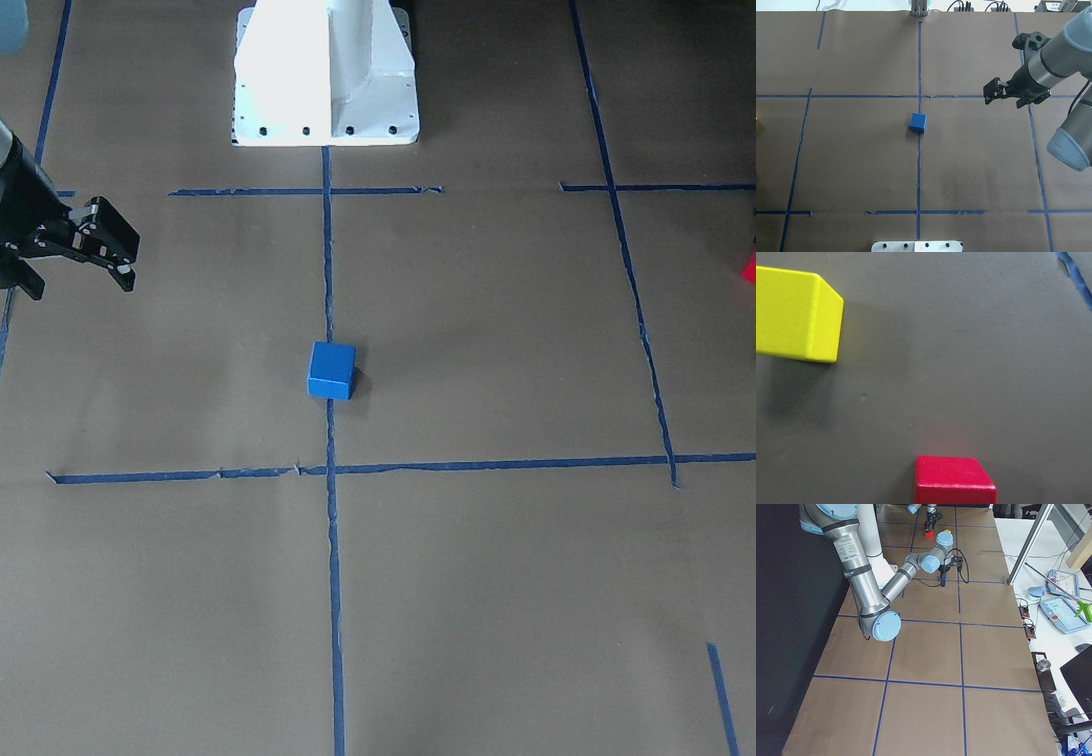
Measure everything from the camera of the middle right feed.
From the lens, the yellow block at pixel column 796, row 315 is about 13.9 centimeters away.
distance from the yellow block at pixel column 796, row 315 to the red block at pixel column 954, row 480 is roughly 13.6 centimeters
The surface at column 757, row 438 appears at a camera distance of 18.7 centimeters.
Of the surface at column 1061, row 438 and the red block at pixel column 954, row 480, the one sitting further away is the surface at column 1061, row 438.
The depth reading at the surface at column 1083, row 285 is 20.0 centimeters.
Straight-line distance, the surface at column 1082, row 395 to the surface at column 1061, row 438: 4.0 centimeters.
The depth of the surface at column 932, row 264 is 19.2 centimeters.
